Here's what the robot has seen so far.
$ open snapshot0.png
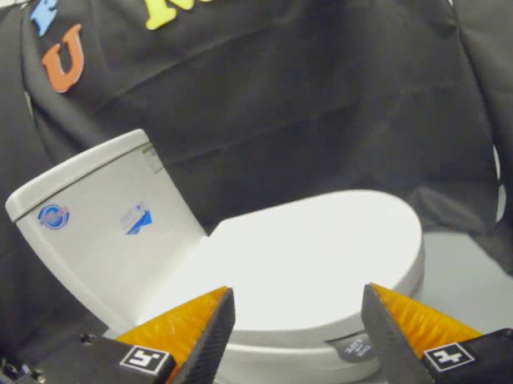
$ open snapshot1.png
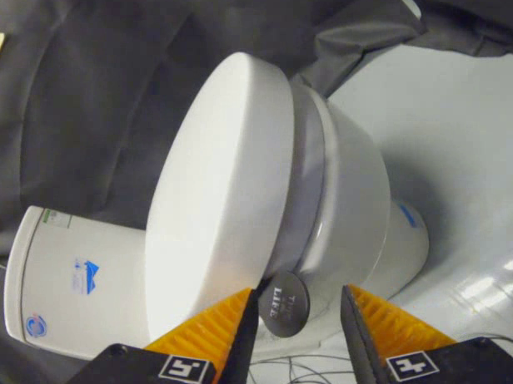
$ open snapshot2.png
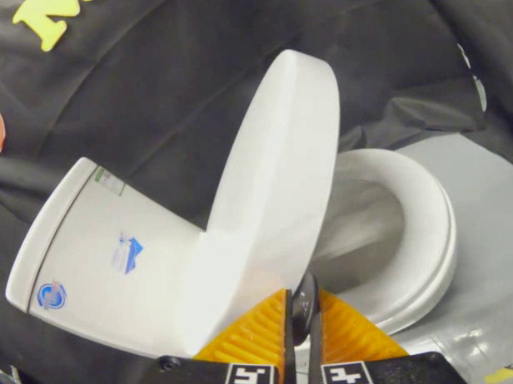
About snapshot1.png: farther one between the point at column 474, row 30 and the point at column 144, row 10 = point at column 144, row 10
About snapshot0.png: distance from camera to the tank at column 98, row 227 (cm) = 42
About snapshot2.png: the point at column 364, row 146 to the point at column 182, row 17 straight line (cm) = 86
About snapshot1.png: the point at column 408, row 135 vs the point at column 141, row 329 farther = point at column 408, row 135
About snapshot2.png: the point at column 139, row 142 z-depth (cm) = 93
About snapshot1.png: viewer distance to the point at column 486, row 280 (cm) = 29
